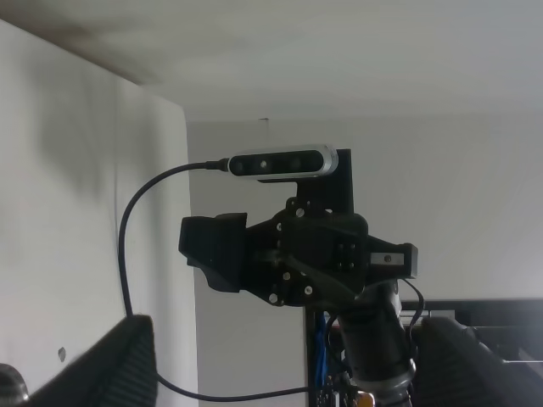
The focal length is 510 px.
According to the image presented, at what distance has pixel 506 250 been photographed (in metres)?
0.857

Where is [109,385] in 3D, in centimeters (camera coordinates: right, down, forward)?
(-2.8, 3.0, 8.8)

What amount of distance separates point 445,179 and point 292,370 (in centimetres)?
40.3

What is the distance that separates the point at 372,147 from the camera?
0.853 meters

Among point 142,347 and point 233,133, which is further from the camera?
point 233,133

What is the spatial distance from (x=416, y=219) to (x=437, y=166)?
9.3 cm

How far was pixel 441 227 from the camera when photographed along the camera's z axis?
2.817 feet

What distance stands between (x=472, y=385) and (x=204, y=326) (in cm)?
78.4

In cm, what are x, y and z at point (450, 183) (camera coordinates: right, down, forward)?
(28.8, -3.9, 85.5)

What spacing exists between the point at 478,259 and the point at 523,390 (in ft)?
2.716

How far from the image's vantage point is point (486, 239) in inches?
33.76

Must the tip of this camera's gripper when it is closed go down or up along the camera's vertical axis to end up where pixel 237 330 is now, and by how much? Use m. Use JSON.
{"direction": "down", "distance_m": 0.172}

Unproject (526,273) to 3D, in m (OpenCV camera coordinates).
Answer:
(0.413, 0.110, 0.857)

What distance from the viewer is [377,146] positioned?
853 millimetres

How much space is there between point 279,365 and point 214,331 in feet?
0.398

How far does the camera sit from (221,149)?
83.3 cm

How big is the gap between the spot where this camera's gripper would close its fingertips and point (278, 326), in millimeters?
738

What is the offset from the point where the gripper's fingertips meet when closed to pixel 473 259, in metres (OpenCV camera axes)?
(0.323, 0.058, 0.736)

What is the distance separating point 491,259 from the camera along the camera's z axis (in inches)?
33.80

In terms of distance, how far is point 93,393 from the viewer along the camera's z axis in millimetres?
84

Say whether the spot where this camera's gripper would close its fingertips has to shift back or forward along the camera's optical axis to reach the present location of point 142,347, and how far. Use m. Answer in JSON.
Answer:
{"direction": "back", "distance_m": 0.025}

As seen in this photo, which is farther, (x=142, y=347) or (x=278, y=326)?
(x=278, y=326)

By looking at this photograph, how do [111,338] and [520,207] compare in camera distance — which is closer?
[111,338]

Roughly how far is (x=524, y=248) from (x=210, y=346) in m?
0.540

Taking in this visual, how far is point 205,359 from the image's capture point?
0.845 m
